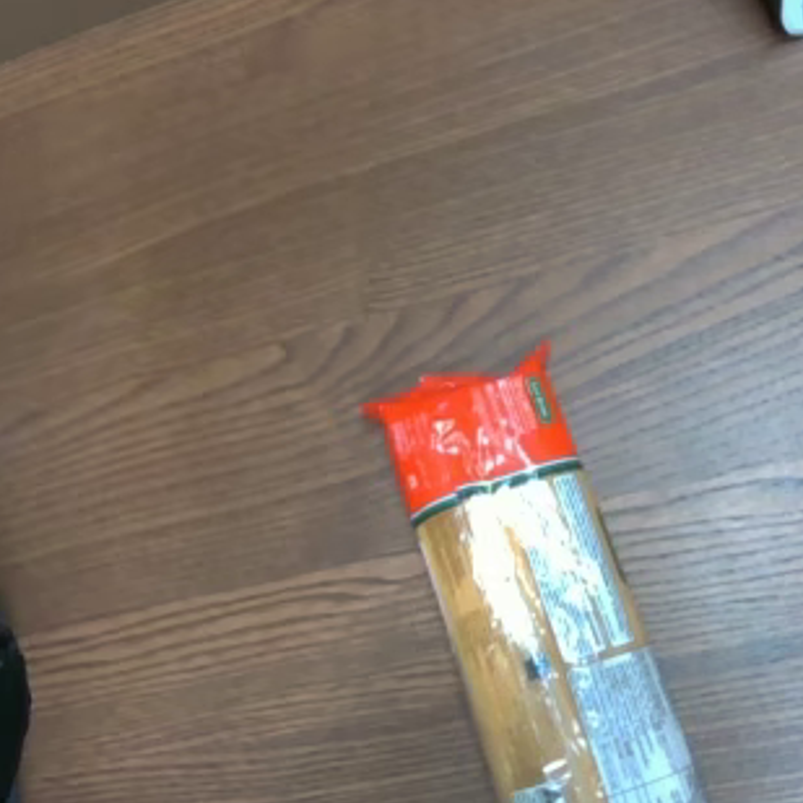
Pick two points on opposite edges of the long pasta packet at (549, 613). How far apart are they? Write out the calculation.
Physical size ≈ 7.8 cm
Edges: (453, 646), (625, 588)
Size in pixels = √((625 − 453)² + (646 − 588)²) = 182 px
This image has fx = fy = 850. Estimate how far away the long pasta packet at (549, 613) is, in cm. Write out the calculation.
Depth = focal length × physical size ÷ size in pixels = 850 × 7.8 ÷ 182 = 36.4 cm
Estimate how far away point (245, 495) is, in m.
0.44
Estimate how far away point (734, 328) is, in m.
0.40
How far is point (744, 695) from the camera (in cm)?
35.9
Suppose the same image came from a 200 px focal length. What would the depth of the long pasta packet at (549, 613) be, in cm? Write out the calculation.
Depth = focal length × physical size ÷ size in pixels = 200 × 7.8 ÷ 182 = 8.6 cm
